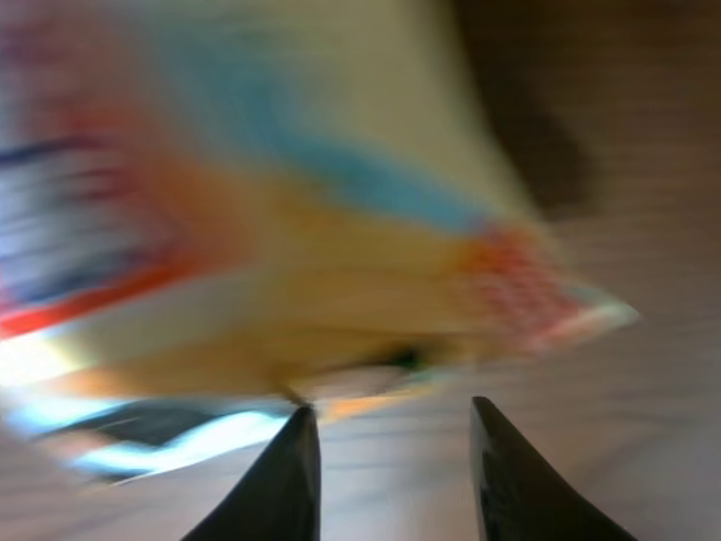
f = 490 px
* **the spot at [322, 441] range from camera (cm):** 15.3
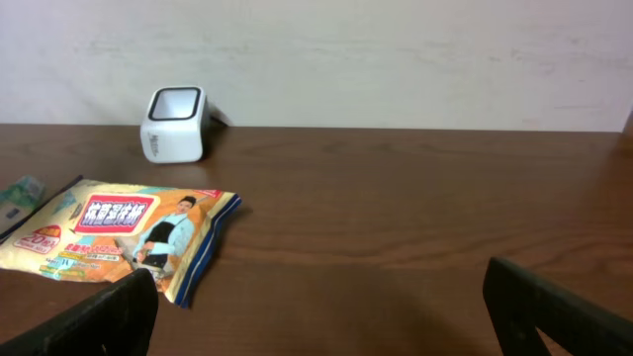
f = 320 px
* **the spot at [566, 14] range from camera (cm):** 49.7
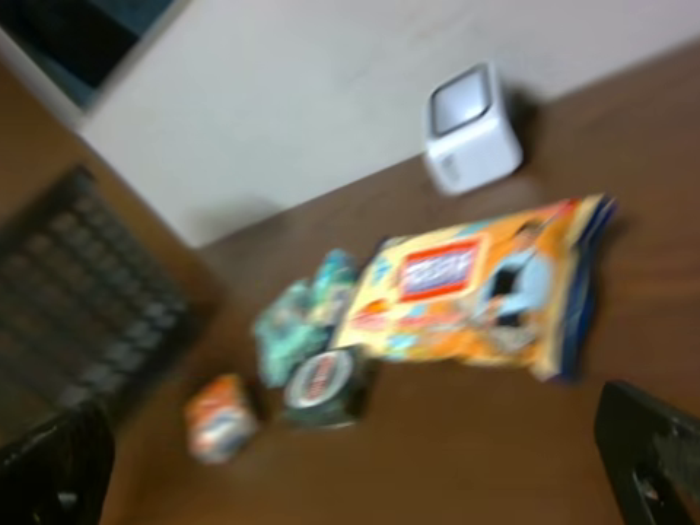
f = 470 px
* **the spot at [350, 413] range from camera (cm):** 35.6
